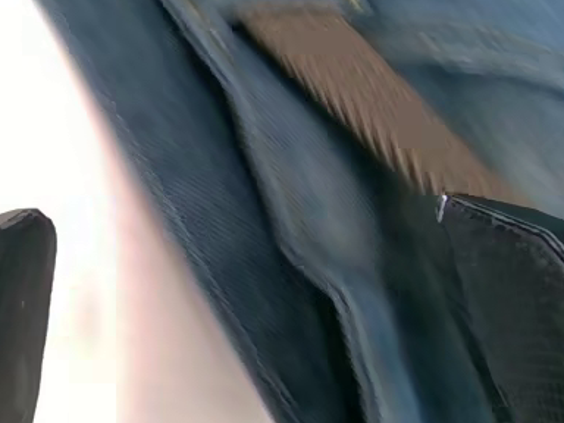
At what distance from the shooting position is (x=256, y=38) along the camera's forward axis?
127 mm

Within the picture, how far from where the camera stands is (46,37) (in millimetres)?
132

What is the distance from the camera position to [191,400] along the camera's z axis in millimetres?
125

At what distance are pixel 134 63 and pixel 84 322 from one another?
0.06 m

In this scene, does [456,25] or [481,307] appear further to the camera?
[456,25]

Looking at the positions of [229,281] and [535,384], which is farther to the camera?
[229,281]

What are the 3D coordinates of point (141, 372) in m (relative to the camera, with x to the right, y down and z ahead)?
(-0.031, 0.035, 0.126)

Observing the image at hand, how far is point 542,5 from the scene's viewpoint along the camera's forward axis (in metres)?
0.15

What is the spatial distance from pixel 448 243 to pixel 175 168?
0.181 feet

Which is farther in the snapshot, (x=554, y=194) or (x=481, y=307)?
(x=554, y=194)

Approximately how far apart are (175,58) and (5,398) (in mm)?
84

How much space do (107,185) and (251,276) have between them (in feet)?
0.13

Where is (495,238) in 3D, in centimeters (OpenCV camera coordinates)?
(3.1, 0.4, 8.8)

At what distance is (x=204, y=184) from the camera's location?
0.12 m

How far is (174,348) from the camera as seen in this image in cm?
12.7

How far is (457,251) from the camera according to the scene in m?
0.10

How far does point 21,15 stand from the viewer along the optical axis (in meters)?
0.13
